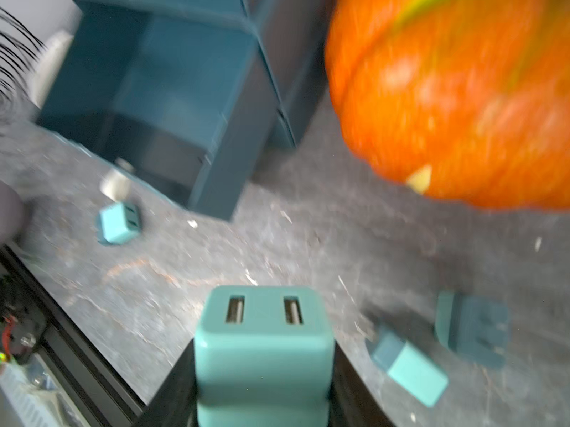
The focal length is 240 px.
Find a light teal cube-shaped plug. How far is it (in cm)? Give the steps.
Pixel: (119, 220)
Endpoints: (115, 203), (121, 244)
Apparent span = √((121 - 115)² + (244 - 203)²) = 41 px
Actual span ≈ 4.9 cm
Distance from the camera = focal length × actual span / apparent span = 240 × 4.9 / 41 = 28.7 cm
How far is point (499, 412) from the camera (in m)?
0.18
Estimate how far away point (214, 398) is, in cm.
6.7
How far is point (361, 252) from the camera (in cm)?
22.9
